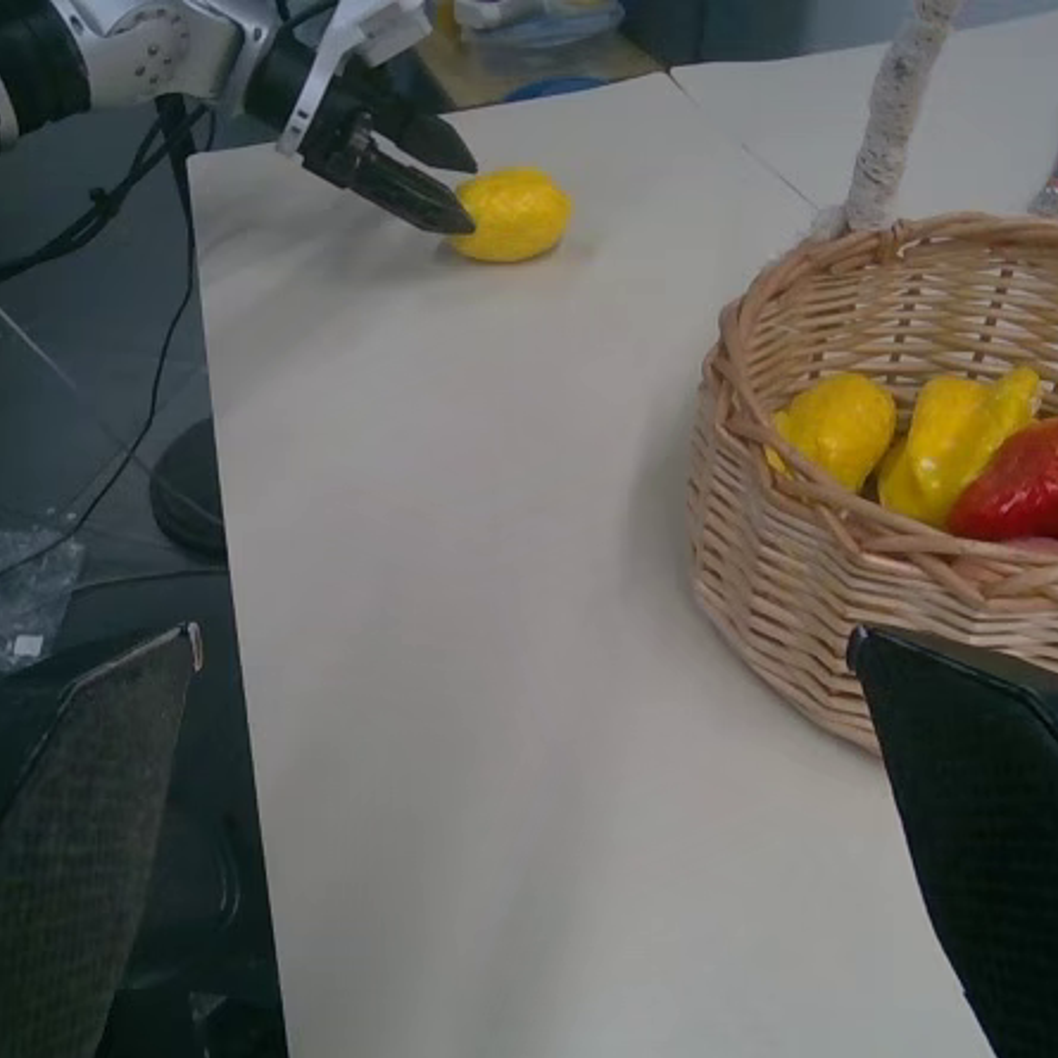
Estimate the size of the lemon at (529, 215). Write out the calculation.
True span: about 5.4 cm
Endpoints: (471, 215), (569, 215)
Span in the image = 569 - 471 = 98 px
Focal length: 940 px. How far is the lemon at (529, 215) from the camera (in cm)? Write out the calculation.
Depth = focal length * true span / span in the image = 940 * 5.4 / 98 = 51.8 cm
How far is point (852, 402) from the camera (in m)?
0.344
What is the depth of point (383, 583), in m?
0.371
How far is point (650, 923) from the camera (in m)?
0.269
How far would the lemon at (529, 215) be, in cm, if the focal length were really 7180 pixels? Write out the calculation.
Depth = focal length * true span / span in the image = 7180 * 5.4 / 98 = 395.6 cm
